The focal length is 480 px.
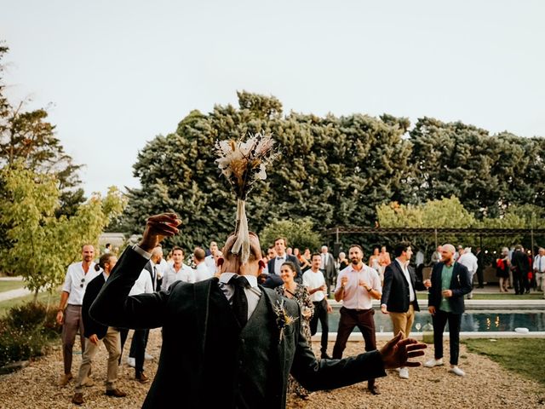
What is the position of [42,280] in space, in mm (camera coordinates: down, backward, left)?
(1717, -10898, 5188)

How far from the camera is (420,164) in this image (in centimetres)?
3634

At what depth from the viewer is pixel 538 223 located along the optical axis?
3159cm

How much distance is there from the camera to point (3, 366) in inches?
337

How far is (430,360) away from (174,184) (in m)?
25.9

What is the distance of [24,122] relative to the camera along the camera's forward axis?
38.6 m

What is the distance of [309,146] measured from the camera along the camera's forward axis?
3356cm

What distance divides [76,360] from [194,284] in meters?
8.12

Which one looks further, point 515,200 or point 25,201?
point 515,200

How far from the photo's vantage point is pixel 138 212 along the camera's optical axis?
105 feet

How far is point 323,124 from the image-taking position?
3503cm

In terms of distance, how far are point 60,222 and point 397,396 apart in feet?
26.5

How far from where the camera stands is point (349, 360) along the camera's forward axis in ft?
8.05

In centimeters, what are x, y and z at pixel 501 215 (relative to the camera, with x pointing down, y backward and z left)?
(79, -3597, -1706)

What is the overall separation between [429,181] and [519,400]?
31.0 m

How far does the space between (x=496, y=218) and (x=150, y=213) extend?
22.9m

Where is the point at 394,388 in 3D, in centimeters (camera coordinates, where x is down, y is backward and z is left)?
(287, -754, -190)

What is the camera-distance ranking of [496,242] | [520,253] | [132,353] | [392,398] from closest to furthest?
[392,398]
[132,353]
[520,253]
[496,242]

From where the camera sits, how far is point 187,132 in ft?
113

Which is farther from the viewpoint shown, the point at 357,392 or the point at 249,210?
the point at 249,210

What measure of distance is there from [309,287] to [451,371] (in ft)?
9.35

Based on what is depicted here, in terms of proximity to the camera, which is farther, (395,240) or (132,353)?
(395,240)

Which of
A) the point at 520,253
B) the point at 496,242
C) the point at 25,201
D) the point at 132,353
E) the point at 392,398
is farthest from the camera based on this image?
the point at 496,242
